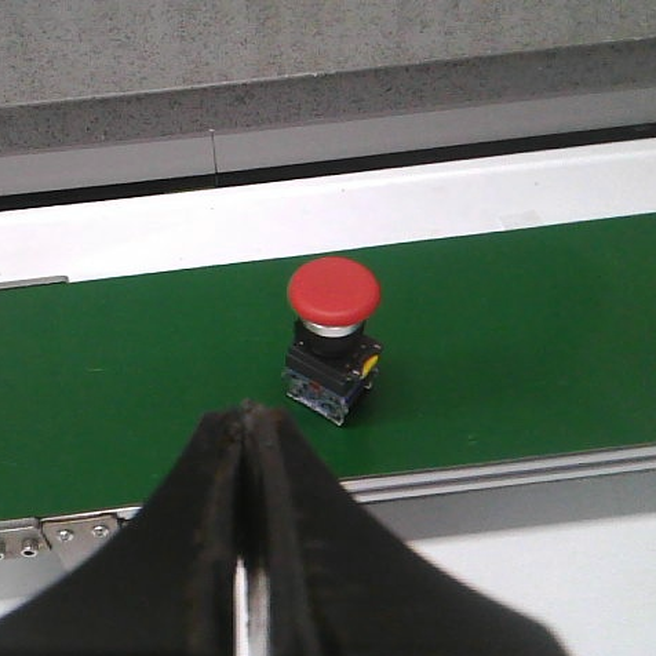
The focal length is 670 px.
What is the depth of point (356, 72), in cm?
49.9
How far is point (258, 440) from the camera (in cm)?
10.2
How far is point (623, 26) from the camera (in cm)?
51.5
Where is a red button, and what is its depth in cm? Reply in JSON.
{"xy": [334, 290], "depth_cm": 28.5}
